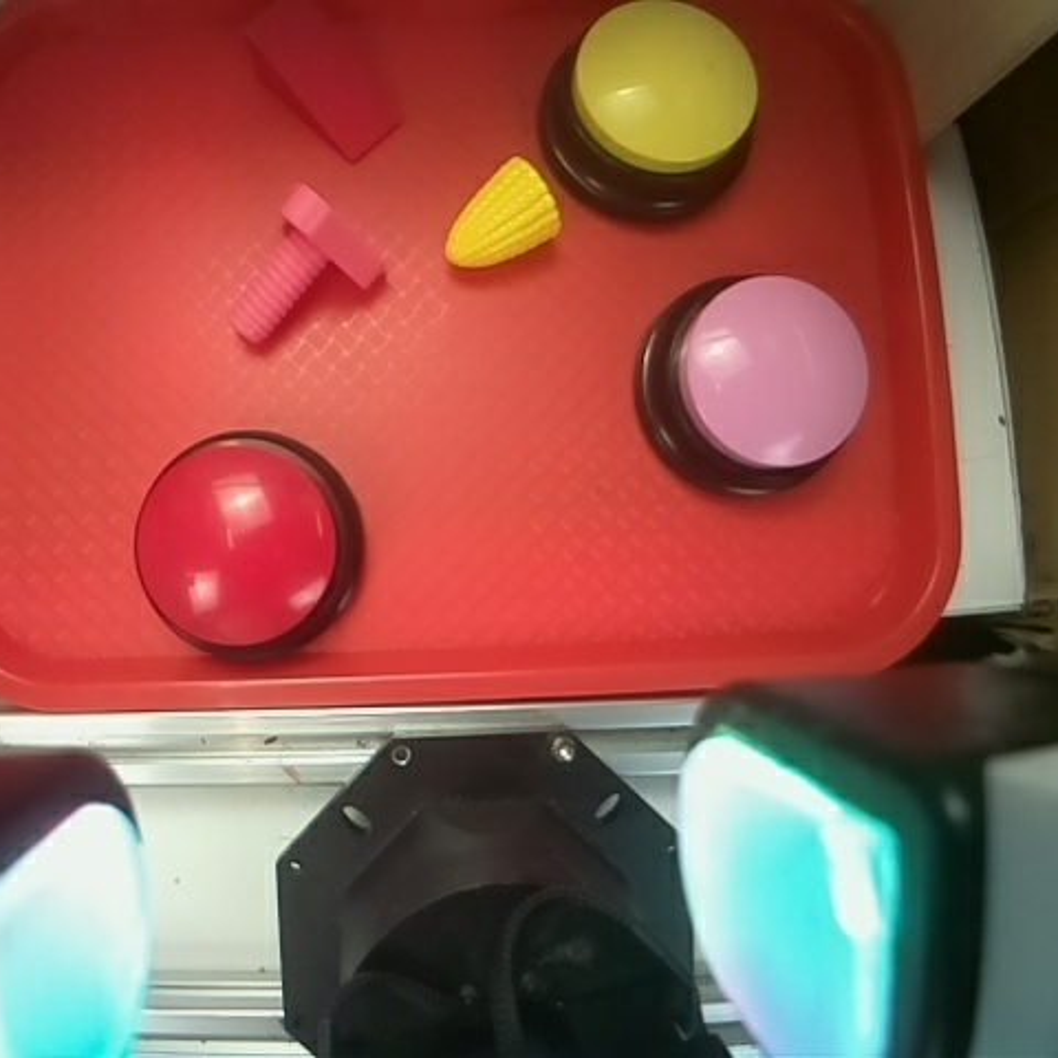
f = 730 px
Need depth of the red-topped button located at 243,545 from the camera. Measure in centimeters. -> The camera is 25.1cm from the red-topped button located at 243,545.
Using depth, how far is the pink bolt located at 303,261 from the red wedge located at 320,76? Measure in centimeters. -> Somewhere around 8.7cm.
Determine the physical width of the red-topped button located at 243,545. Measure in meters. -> 0.082m or so.
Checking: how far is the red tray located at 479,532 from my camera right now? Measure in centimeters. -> 28.9cm, roughly.
